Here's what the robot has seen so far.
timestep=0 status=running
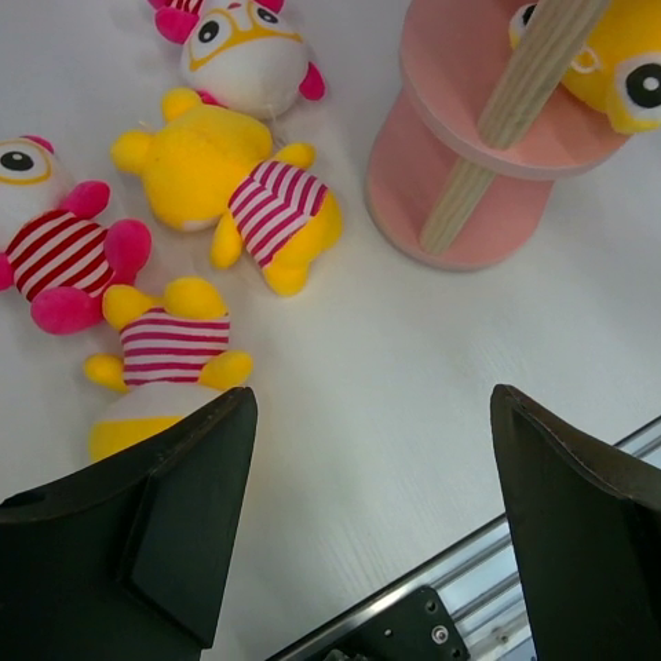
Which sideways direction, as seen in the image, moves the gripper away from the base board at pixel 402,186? Left.
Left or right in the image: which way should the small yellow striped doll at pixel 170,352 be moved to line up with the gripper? Right.
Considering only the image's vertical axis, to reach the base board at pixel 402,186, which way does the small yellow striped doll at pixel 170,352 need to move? Up.
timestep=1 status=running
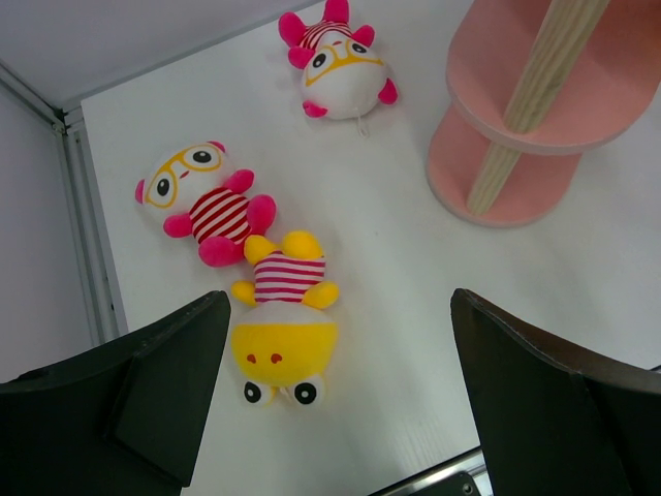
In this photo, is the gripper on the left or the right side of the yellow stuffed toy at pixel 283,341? Right.
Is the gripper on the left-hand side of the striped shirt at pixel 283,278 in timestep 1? No.
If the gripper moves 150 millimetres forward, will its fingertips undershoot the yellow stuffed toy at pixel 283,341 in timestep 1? No.
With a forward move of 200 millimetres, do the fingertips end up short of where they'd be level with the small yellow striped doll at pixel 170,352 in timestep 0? No.
